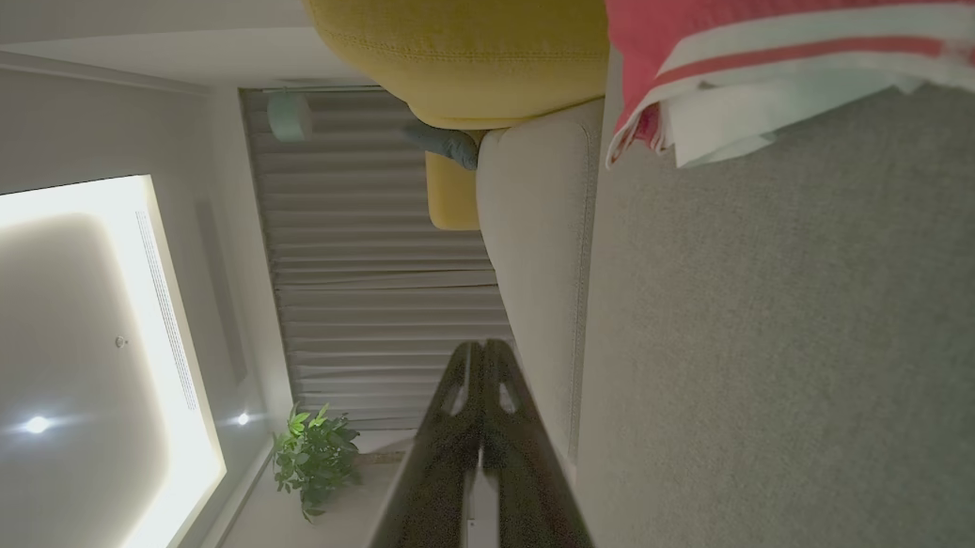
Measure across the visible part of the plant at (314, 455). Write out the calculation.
True span ≈ 72.3 cm
Edges: (278, 485), (348, 428)
Span in the image = √((348 - 278)² + (485 - 428)²) = 90 px
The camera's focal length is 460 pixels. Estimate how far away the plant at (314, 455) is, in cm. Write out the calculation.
Distance from the camera = focal length × true span / span in the image = 460 × 72.3 / 90 = 369.5 cm
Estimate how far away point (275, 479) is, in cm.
385.8
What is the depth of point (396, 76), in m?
0.531
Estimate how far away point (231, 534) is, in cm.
333.0
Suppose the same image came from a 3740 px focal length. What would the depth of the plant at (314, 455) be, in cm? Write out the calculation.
Distance from the camera = focal length × true span / span in the image = 3740 × 72.3 / 90 = 3004.5 cm
